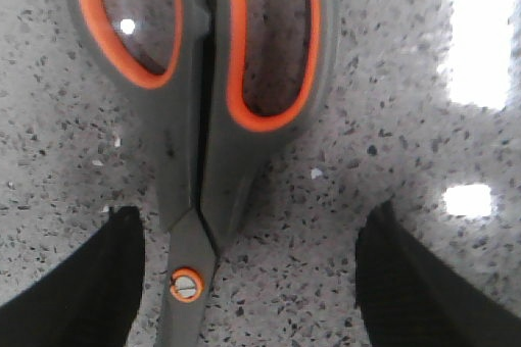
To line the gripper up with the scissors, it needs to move 0.5 inches to the left.
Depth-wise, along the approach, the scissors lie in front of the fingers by 1.3 inches.
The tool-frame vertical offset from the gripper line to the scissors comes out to 0.4 inches up.
